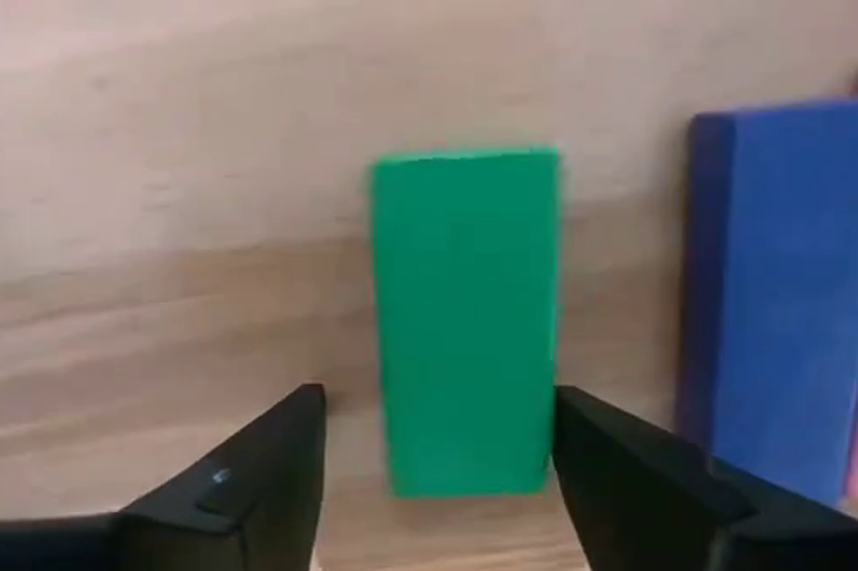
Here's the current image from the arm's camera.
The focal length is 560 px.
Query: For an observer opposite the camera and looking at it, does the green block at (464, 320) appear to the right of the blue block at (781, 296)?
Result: yes
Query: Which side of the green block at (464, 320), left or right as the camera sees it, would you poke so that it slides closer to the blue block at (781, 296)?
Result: left
